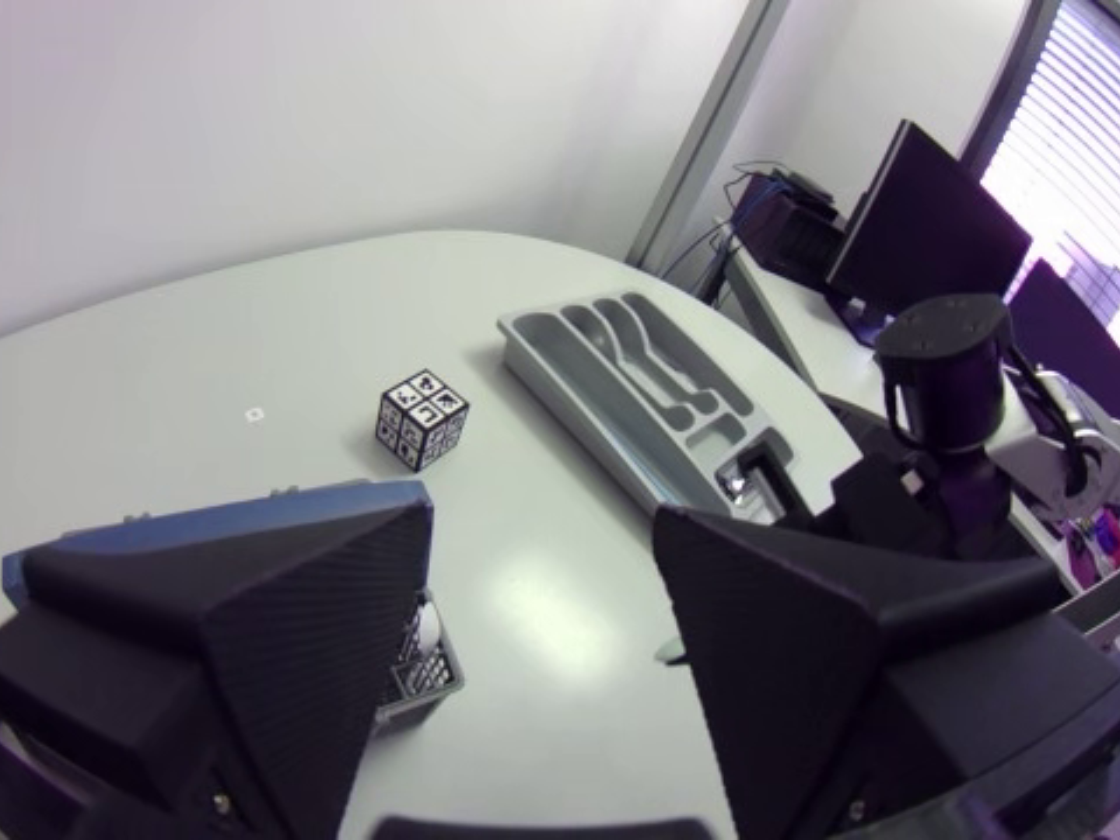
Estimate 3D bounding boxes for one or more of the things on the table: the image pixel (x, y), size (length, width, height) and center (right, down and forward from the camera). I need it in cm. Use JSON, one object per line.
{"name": "black and white cube", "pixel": [421, 418], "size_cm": [6.6, 6.1, 6.1], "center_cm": [-13.3, 0.6, 49.1]}

